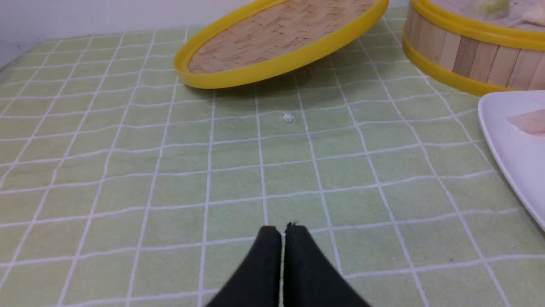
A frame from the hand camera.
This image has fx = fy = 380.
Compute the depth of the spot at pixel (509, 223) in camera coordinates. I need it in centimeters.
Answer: The depth is 28.1 cm.
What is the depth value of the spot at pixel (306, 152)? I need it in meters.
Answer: About 0.355 m.
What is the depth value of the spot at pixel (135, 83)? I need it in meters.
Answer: Close to 0.469 m.
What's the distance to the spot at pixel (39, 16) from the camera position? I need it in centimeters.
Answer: It's about 56.5 cm away.
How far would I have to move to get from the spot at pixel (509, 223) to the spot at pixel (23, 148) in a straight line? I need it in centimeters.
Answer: That's roughly 43.9 cm.
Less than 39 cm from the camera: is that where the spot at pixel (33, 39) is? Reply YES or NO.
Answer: NO
